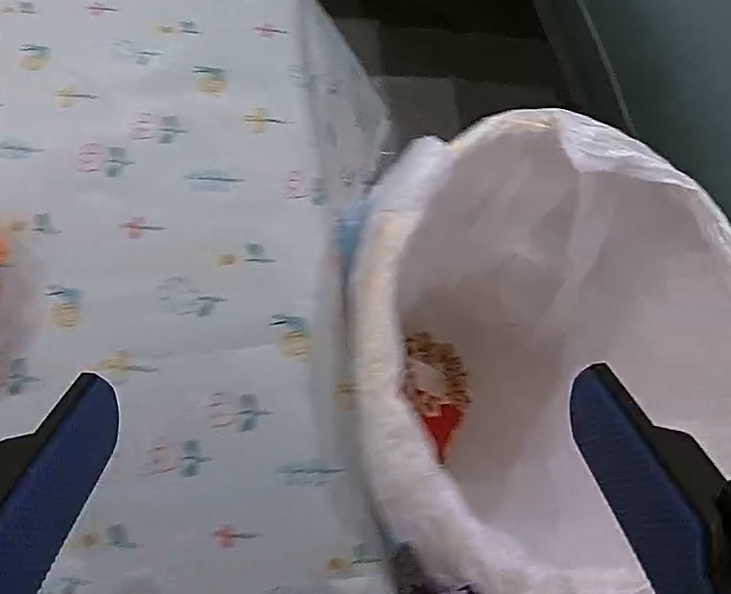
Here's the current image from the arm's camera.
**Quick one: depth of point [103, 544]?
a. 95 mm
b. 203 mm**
b

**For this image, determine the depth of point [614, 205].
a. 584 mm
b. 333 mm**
b

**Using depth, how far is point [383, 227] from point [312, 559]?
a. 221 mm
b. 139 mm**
b

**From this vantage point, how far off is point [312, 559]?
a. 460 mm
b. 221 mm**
b

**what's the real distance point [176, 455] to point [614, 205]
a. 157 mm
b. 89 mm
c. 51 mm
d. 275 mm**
d

